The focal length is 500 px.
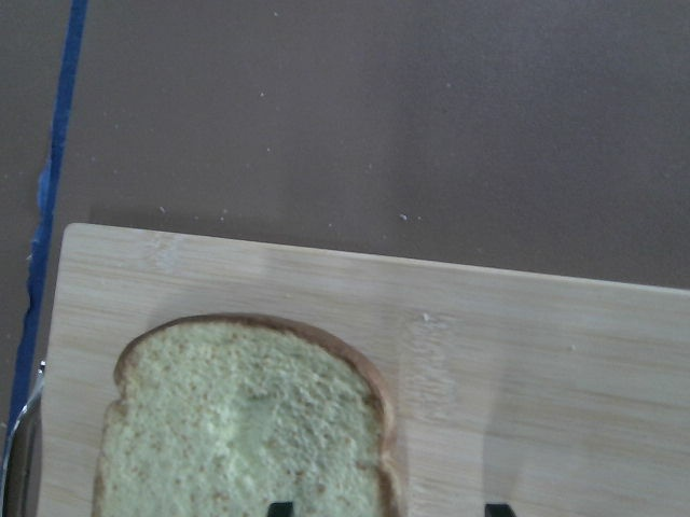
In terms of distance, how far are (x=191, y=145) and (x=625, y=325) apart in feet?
0.610

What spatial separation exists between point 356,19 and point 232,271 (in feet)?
0.378

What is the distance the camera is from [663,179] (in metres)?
0.172

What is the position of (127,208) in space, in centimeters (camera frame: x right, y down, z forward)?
(-10.1, -2.2, 23.0)

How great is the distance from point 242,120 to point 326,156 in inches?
1.69

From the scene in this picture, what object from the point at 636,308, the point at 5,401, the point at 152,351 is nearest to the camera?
the point at 636,308

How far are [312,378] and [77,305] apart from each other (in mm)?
117

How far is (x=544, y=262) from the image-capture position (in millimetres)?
180

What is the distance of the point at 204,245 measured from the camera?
0.663 ft

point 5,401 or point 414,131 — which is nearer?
point 414,131

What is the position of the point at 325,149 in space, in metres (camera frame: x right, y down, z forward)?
(-0.009, -0.045, 0.206)

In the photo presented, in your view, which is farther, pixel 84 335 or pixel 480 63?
pixel 84 335

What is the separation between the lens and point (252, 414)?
6.77 inches

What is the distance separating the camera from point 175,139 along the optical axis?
226mm

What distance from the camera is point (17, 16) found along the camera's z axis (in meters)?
0.255

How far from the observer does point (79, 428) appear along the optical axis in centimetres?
21.1

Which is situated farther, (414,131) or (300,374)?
(414,131)

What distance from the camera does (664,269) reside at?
170mm

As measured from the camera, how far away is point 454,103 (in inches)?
7.58

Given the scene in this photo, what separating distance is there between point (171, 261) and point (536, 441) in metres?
0.152

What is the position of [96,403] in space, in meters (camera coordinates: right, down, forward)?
(-0.105, 0.062, 0.209)

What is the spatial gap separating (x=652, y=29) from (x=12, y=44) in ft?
0.961

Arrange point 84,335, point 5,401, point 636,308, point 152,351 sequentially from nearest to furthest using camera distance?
point 636,308
point 152,351
point 84,335
point 5,401
